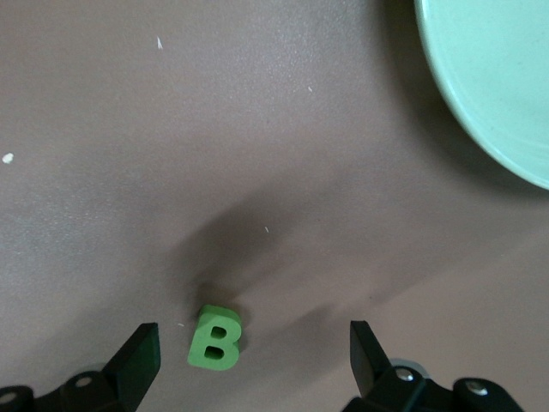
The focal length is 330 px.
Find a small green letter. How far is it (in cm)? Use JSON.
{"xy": [214, 351], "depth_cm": 17.1}
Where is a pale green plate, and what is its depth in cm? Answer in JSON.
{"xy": [486, 46], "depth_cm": 14.5}
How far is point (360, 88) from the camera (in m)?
0.148
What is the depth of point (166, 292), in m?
0.163
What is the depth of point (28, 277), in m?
0.155
